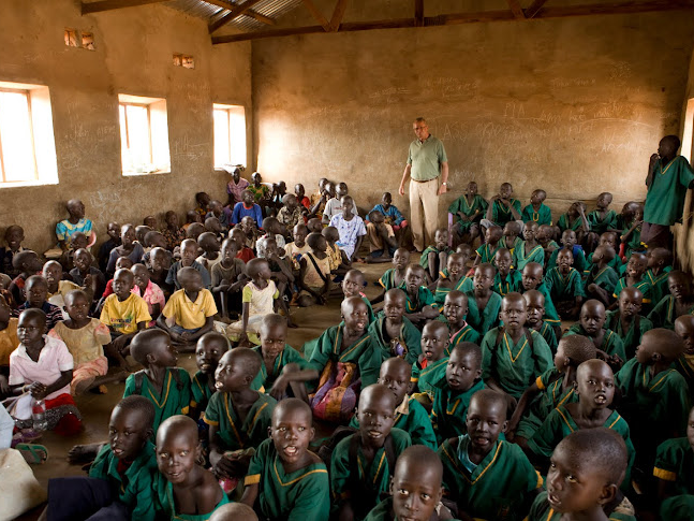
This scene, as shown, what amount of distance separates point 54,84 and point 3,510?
552 centimetres

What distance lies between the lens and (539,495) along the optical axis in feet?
6.78

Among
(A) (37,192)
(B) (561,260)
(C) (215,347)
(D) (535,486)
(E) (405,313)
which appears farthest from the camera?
(A) (37,192)

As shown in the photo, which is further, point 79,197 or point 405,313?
point 79,197

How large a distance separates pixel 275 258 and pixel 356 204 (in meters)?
4.51

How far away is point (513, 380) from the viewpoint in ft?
11.4

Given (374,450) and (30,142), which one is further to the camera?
(30,142)

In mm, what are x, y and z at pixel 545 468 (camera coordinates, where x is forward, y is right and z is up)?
(2887, 1042, -1093)

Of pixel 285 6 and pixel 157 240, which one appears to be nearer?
pixel 157 240

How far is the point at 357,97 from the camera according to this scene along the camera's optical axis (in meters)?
9.62

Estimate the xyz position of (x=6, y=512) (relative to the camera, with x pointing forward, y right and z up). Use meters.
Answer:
(2.56, -1.57, -1.16)

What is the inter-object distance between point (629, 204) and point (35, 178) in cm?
778

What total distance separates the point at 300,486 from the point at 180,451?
51 centimetres

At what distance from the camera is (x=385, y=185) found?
9.73 meters

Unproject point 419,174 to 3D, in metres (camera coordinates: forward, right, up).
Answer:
(8.41, 1.11, 1.31)

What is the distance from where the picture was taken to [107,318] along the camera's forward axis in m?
4.37

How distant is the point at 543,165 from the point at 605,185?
956 mm

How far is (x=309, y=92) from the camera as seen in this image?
9.94 meters

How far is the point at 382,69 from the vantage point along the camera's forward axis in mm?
9339

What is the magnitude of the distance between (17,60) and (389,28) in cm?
494

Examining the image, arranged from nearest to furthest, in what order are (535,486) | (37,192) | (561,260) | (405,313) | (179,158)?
(535,486) < (405,313) < (561,260) < (37,192) < (179,158)

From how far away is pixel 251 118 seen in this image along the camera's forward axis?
34.4 ft

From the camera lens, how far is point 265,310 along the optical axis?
192 inches
